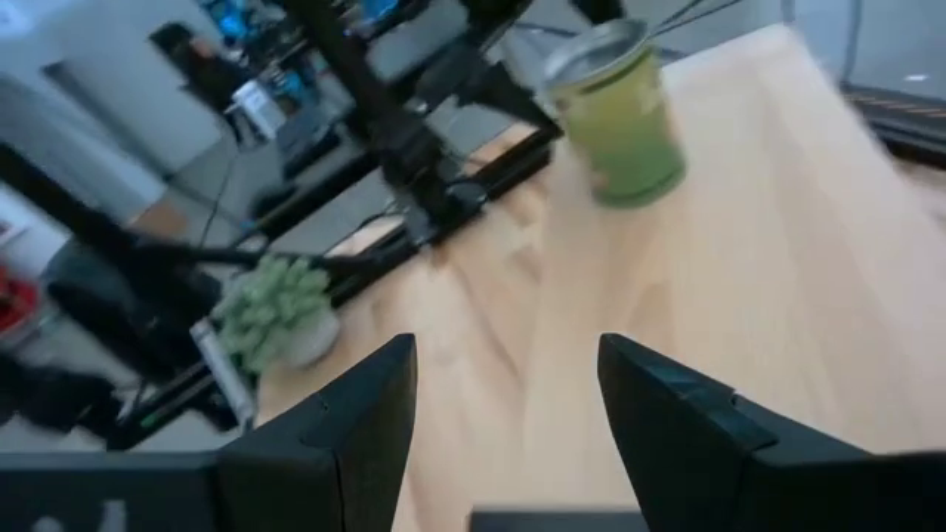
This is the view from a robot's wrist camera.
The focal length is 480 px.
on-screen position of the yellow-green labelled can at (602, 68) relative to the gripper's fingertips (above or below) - above
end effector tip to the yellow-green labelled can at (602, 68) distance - 236 millimeters
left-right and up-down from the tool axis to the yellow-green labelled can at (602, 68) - right: 68 millimeters, up: 68 millimeters
